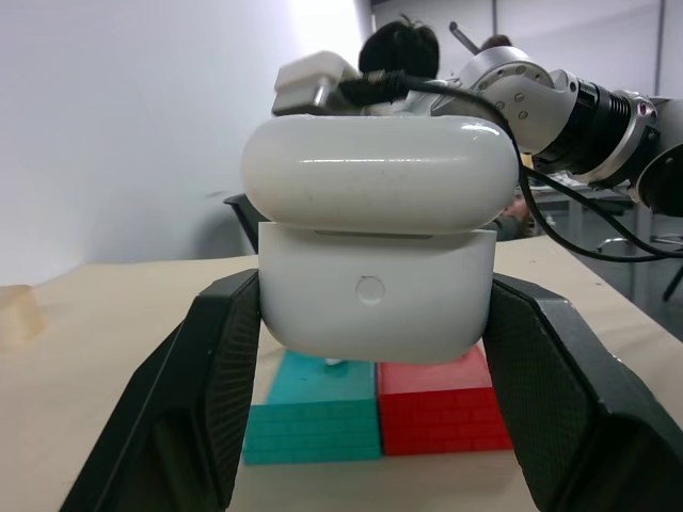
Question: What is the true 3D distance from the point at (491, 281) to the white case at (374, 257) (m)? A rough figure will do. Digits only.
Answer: 0.03

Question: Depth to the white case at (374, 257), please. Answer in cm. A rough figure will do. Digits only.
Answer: 9

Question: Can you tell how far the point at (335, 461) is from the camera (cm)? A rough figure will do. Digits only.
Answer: 23

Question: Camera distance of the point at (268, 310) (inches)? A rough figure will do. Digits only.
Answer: 4

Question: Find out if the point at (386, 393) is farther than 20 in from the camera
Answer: no

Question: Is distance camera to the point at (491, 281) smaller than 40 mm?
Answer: no

